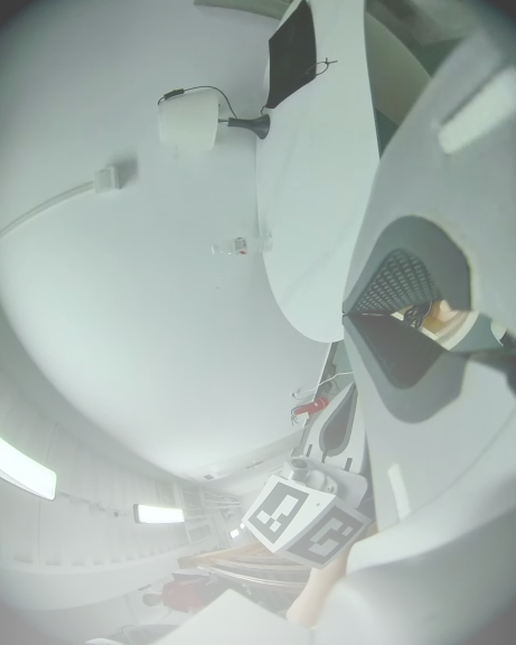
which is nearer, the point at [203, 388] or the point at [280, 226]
That would be the point at [280, 226].
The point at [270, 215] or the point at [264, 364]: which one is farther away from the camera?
The point at [264, 364] is the more distant one.
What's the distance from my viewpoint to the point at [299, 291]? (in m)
The point at [299, 291] sits about 0.531 m away.
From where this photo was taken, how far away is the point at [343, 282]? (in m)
Roughly 0.351 m from the viewpoint.
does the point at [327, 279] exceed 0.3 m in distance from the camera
yes
